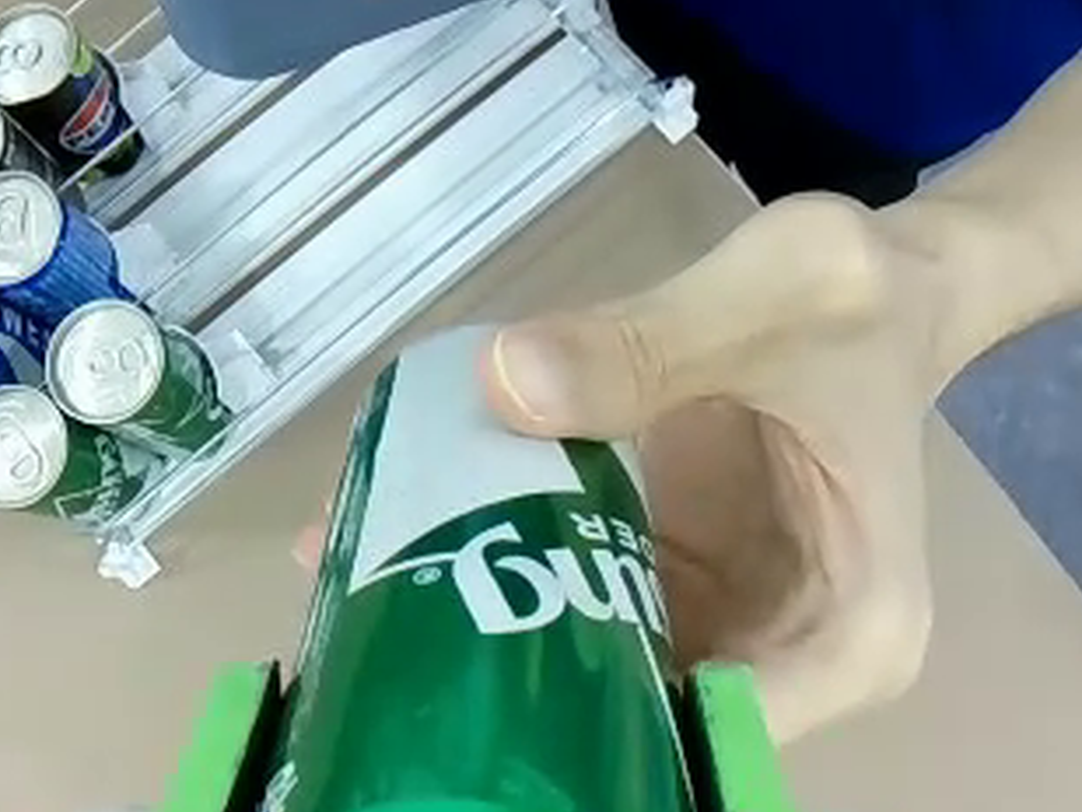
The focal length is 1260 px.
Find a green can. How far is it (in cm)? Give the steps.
Pixel: (127, 372)
Endpoints: (116, 430), (167, 327)
Size in pixels = sqrt((167 - 116)**2 + (430 - 327)**2) = 115 px
True size ~ 4.7 cm
Distance from the camera = focal length * true size / size in pixels = 1260 * 4.7 / 115 = 51.5 cm
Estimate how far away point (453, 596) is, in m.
0.134
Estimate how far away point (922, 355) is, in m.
0.241
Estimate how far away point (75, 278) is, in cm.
54.8
